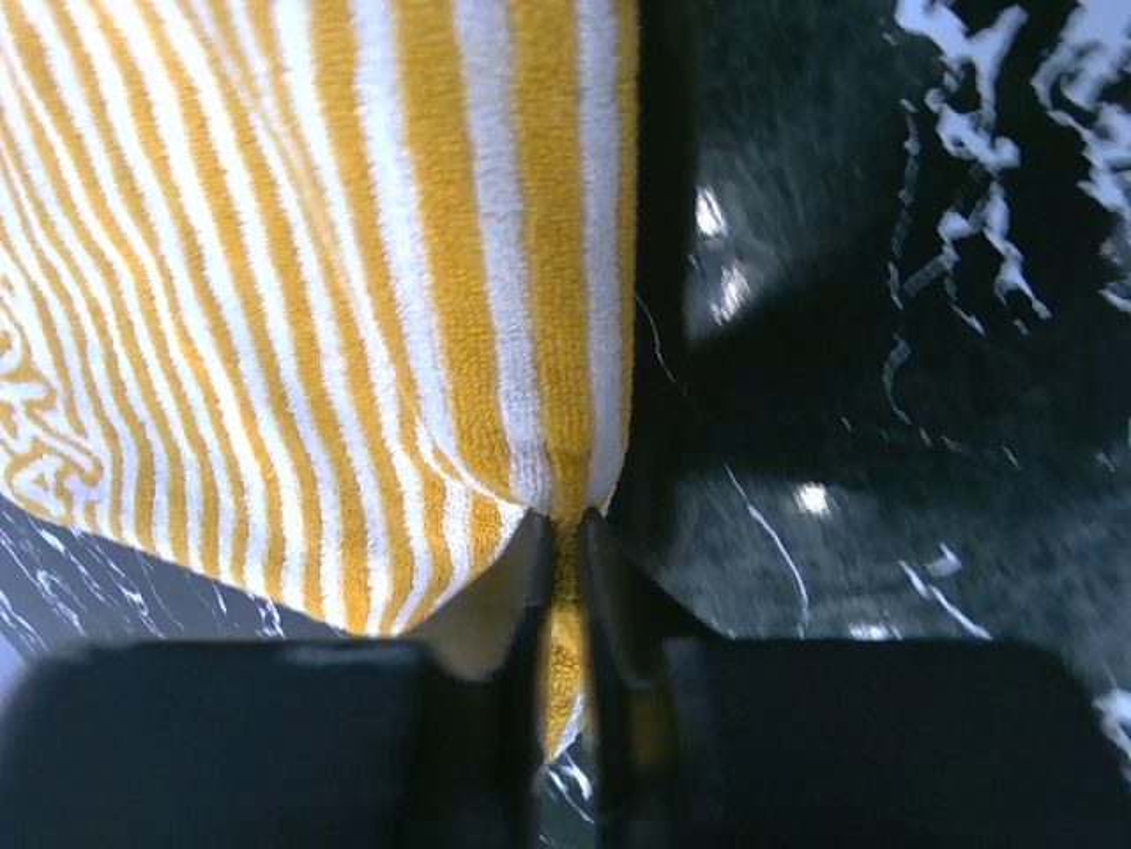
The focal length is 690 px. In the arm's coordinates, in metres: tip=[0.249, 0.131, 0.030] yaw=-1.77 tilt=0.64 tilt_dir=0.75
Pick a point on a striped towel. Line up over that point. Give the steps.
Striped towel: pixel (315, 237)
Spot straight below the gripper: (609, 477)
Offset right in the image ≈ -0.062 m
Offset up in the image ≈ 0.054 m
Image right, in the arm's axes = (cos(yaw), sin(yaw)) = (cos(-1.77), sin(-1.77)) = (-0.198, -0.980)
Image up, in the arm's axes = (-sin(yaw), cos(yaw)) = (0.980, -0.198)
Move = offset right · image right + offset up · image up = -0.062 · (-0.198, -0.980) + 0.054 · (0.980, -0.198) = (0.065, 0.050) m
New position = tip + move = (0.249, 0.131) + (0.065, 0.050) = (0.314, 0.181) m
Length of the move = √(0.065² + 0.050²) = 0.082 m
Lined up before the move (within 0.02 m)? 0.082 ≥ 0.02, so no
